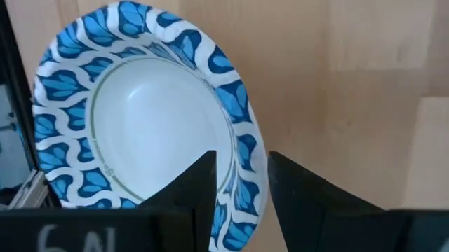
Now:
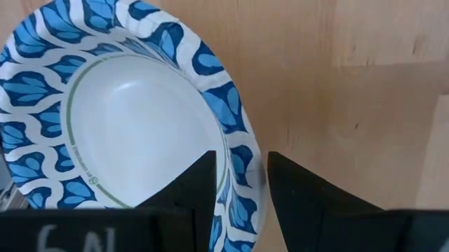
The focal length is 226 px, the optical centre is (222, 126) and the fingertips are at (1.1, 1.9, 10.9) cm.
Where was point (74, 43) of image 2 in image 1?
[106, 46]
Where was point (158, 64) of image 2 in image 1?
[174, 66]
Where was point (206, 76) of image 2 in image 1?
[219, 74]
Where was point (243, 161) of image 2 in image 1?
[248, 148]
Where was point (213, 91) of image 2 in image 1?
[225, 87]
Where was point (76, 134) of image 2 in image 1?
[98, 128]
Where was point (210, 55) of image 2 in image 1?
[223, 57]
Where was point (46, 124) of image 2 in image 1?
[73, 118]
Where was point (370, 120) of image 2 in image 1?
[361, 120]
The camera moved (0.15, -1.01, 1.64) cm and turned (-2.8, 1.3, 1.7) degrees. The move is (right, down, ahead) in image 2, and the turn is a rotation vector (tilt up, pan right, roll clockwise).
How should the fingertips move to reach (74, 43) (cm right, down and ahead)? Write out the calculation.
Match in image 1: (106, 46)
Lens distortion: small
Corrected for the turn = (106, 46) rotated by (2.8, -1.3, -1.7) degrees = (95, 36)
Disparity in x = 95 - 74 = 21 px
Pixels from centre = 95 - 222 = -127 px
Depth = (focal length * move right - pixels from centre * move ahead) / disparity = (226 * 0.15 - (-127) * 1.64) / 21 = (33.9 - (-208.28)) / 21 = 242.18 / 21 = 11.5 cm
Right of the camera = (x - centre x) * depth / focal length = (74 - 222) * 11.5 / 226 = -7.5 cm
Down from the camera = (y - centre y) * depth / focal length = (43 - 126) * 11.5 / 226 = -4.2 cm
Offset = (right, down, depth) - fingertips = (-7.5, -4.2, 11.5) - (1.1, 1.9, 10.9) = (-8.6, -6.1, 0.6) cm
Between the fingers? no
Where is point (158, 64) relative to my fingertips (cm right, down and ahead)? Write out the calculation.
Match in image 1: (174, 66)
Lens distortion: small
Corrected for the turn = (174, 66) rotated by (2.8, -1.3, -1.7) degrees = (166, 55)
Disparity in y = 55 - 64 = -9 px, too small to triangulate
Depth ≈ 13.5 cm
Right of the camera = (x - centre x) * depth / focal length = (158 - 222) * 13.5 / 226 = -3.8 cm
Down from the camera = (y - centre y) * depth / focal length = (64 - 126) * 13.5 / 226 = -3.7 cm
Offset = (right, down, depth) - fingertips = (-3.8, -3.7, 13.5) - (1.1, 1.9, 10.9) = (-4.9, -5.6, 2.6) cm
Between the fingers? no
